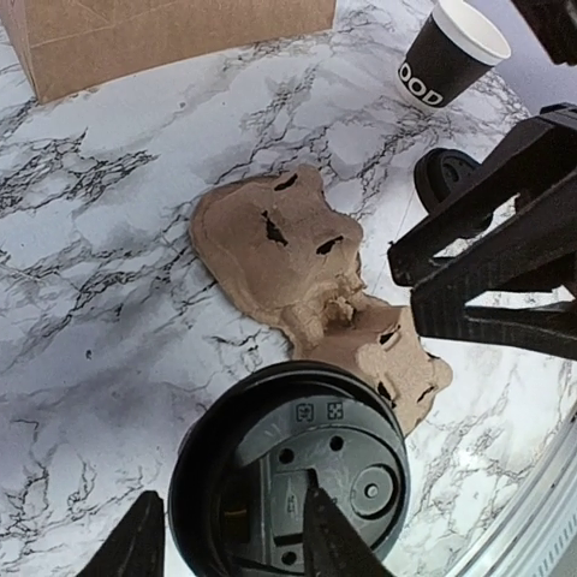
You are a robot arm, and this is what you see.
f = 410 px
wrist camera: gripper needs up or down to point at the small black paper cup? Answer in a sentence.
Go up.
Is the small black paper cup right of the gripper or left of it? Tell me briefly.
My answer: right.
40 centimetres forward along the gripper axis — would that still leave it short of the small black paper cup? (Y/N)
N
